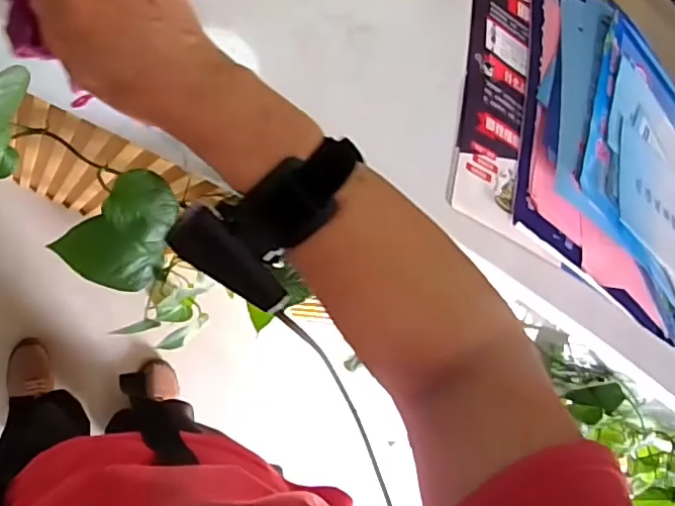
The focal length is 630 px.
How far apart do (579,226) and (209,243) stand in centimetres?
34.5

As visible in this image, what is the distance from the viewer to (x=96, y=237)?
23.70 inches

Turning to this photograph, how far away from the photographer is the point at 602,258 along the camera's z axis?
52.6 cm

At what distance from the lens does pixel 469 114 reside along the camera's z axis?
45.9 cm

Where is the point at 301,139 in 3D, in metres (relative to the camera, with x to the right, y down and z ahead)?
(-0.017, -0.055, 0.305)

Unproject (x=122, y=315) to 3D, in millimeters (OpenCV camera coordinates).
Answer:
(-413, 125, 1154)

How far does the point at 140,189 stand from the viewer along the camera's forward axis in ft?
1.964

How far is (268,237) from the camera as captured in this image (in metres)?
0.317

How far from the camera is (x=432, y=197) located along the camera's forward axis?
43.4 centimetres

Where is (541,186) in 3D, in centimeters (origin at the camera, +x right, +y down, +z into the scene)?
(17.0, -4.9, 48.7)

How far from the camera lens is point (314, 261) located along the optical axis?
0.312 m

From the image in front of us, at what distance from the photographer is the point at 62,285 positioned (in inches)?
43.22

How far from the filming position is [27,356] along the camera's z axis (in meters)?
1.044
